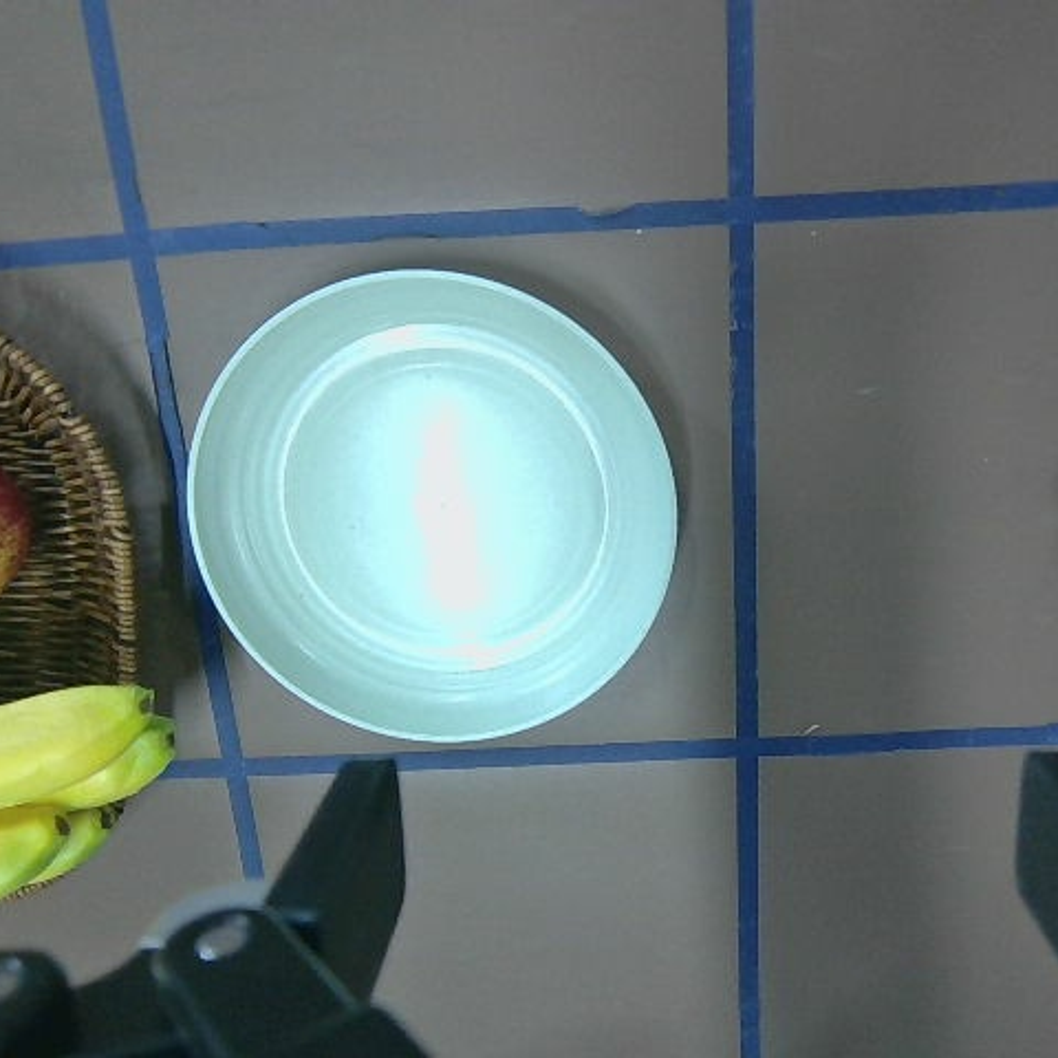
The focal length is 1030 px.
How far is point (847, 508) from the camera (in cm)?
43.7
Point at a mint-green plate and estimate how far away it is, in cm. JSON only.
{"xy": [433, 490], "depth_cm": 42.7}
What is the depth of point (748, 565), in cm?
44.5
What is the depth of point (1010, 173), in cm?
39.5
